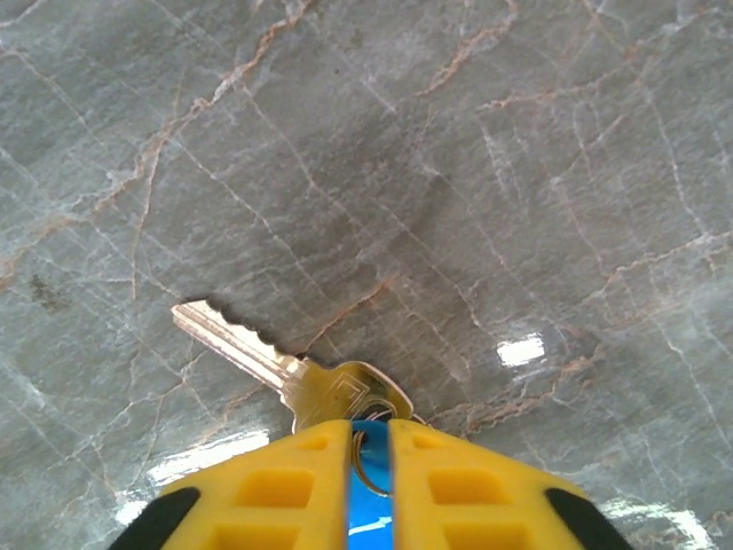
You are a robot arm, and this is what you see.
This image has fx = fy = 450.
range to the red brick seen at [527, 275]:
No red brick in this image.
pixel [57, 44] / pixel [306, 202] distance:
53 millimetres.
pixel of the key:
[246, 343]
